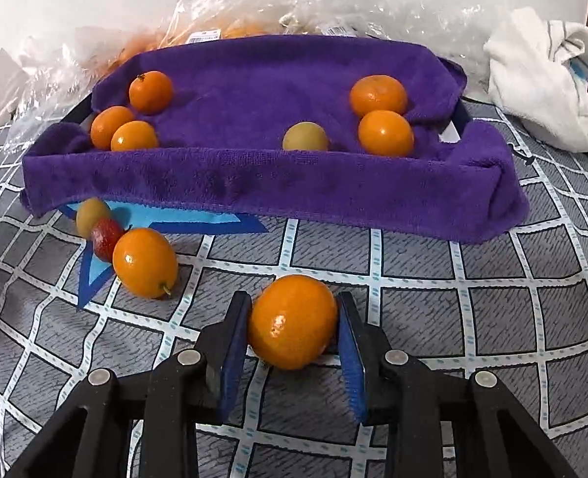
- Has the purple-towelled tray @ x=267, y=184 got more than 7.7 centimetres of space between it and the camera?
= Yes
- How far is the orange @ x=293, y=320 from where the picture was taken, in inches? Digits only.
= 3.9
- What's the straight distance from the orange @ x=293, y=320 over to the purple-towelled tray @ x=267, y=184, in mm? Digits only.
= 72
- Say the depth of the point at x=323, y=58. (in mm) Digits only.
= 259
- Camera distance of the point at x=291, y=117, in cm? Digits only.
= 21.1
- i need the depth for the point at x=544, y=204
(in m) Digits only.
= 0.143
